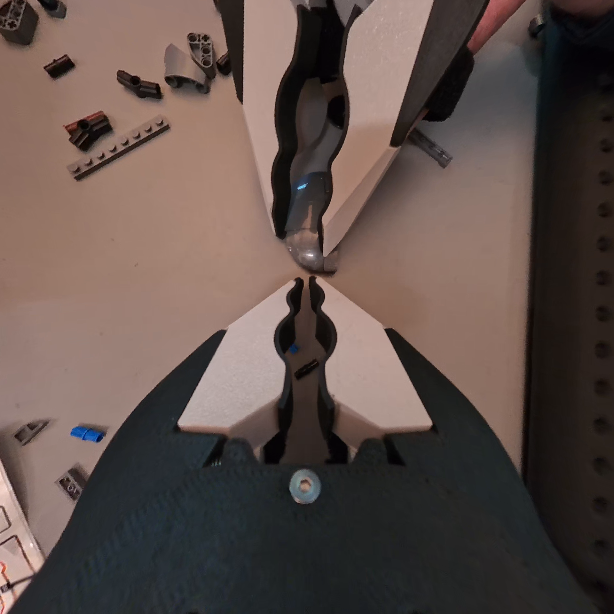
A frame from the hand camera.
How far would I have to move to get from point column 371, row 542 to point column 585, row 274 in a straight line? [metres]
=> About 0.204 meters.
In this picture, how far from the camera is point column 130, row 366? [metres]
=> About 0.149 meters.
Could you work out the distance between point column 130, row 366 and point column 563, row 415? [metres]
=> About 0.254 meters.
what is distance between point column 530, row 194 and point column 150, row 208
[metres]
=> About 0.255 meters.
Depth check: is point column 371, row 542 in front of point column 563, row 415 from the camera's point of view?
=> Yes.
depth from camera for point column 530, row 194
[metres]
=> About 0.181 meters.
